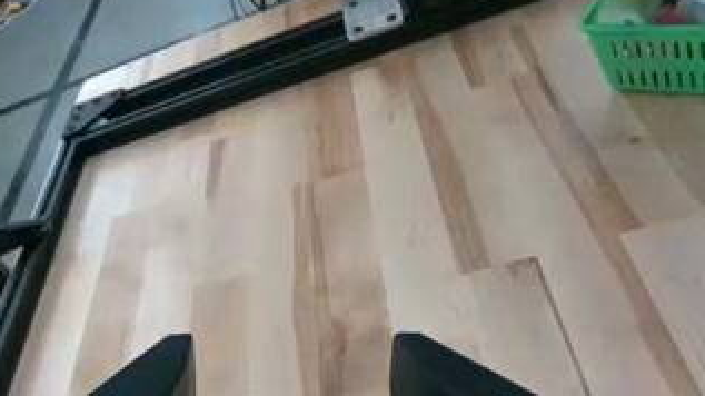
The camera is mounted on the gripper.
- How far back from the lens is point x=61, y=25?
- The camera is 3.702 m from point x=61, y=25.
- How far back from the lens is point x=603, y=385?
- The camera is 0.358 m from point x=603, y=385.
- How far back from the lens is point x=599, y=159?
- The camera is 0.474 m from point x=599, y=159.
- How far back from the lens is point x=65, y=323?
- The camera is 0.507 m from point x=65, y=323.
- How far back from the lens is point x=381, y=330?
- The camera is 0.420 m from point x=381, y=330.
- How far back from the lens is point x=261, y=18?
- The camera is 0.778 m from point x=261, y=18.
